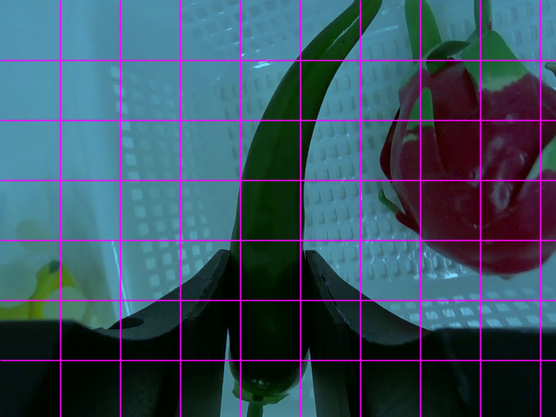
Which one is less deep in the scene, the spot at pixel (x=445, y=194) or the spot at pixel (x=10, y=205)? the spot at pixel (x=445, y=194)
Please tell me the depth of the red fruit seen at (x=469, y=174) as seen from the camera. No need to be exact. about 155 mm
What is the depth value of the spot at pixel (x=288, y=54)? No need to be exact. about 256 mm
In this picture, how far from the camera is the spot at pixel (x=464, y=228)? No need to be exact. about 165 mm
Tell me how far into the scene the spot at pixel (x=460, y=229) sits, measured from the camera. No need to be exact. about 167 mm
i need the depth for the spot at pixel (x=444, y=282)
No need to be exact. about 243 mm
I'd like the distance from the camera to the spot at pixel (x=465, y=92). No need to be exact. about 157 mm
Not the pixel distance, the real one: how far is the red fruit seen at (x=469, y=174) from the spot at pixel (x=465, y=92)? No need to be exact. about 39 mm
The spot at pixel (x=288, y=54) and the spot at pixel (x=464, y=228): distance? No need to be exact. about 177 mm
